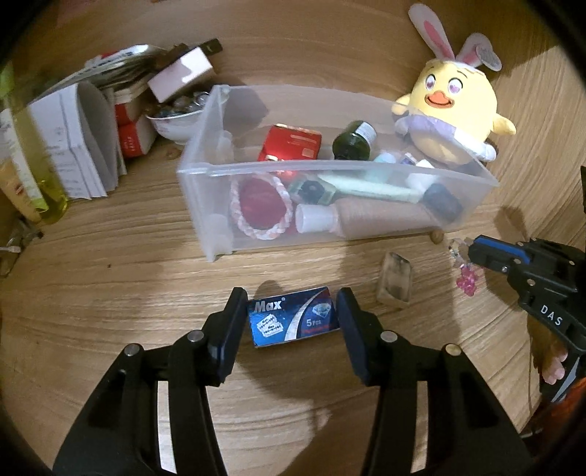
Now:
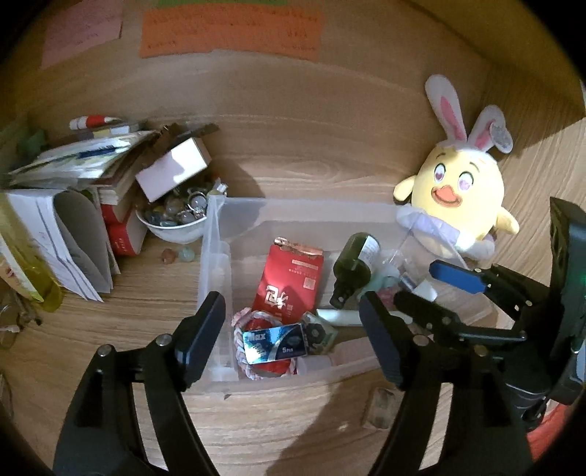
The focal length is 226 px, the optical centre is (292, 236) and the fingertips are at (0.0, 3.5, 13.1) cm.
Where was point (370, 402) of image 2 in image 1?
[383, 267]
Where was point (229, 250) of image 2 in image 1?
[231, 138]
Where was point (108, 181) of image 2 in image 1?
[123, 86]
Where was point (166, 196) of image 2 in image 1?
[174, 98]
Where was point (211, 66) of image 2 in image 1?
[213, 2]
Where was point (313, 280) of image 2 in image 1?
[311, 150]
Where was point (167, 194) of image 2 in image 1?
[176, 97]
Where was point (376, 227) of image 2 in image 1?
[373, 121]
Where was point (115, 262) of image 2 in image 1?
[122, 162]
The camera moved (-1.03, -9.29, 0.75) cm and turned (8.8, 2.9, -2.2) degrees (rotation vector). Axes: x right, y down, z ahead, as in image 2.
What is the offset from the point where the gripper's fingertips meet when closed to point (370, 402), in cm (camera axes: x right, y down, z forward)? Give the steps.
Match in image 1: (383, 267)
Lens distortion: too large to triangulate
Depth ≈ 15.2 cm
Right of the camera ≈ 6.9 cm
Down from the camera ≈ 14.8 cm
From the fingertips = (right, down, depth) - fingertips = (6.9, 14.8, 15.2) - (0.0, 3.5, 13.1) = (6.9, 11.3, 2.1) cm
Between the fingers? no
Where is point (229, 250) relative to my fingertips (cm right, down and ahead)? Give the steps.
Match in image 1: (231, 138)
Lens distortion: too large to triangulate
Depth ≈ 24.1 cm
Right of the camera ≈ -7.0 cm
Down from the camera ≈ 1.6 cm
From the fingertips = (right, down, depth) - fingertips = (-7.0, 1.6, 24.1) - (0.0, 3.5, 13.1) = (-7.0, -1.9, 11.0) cm
Between the fingers? no
